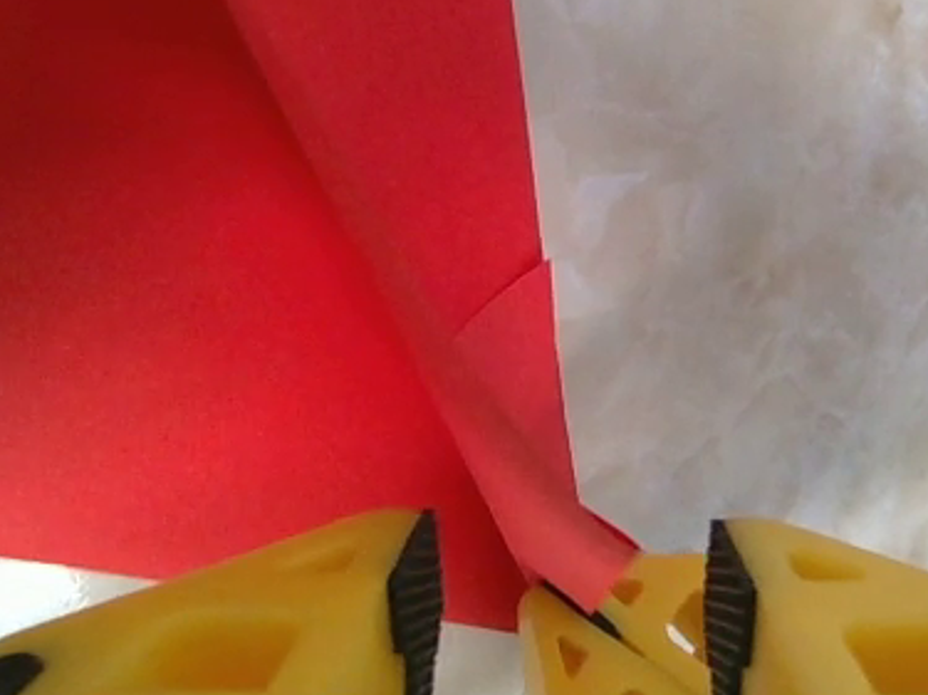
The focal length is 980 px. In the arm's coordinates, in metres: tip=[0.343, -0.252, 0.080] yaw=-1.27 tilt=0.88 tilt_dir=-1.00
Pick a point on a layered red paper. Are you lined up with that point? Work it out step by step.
Layered red paper: pixel (164, 137)
Where the gripper would land if it went straight down: (215, 373)
Gap right in the picture ≈ -0.003 m
Gap up in the picture ≈ 0.033 m
Picture right, in the arm's axes = (cos(yaw), sin(yaw)) = (cos(-1.27), sin(-1.27)) = (0.296, -0.955)
Picture up, in the arm's axes = (-sin(yaw), cos(yaw)) = (0.955, 0.296)
Move = gap right × picture right + gap up × picture up = -0.003 × (0.296, -0.955) + 0.033 × (0.955, 0.296) = (0.031, 0.013) m
Goal = tip + move = (0.343, -0.252) + (0.031, 0.013) = (0.374, -0.239) m
Length of the move = √(0.031² + 0.013²) = 0.034 m
Lined up (within 0.02 m)? 0.034 ≥ 0.02, so no
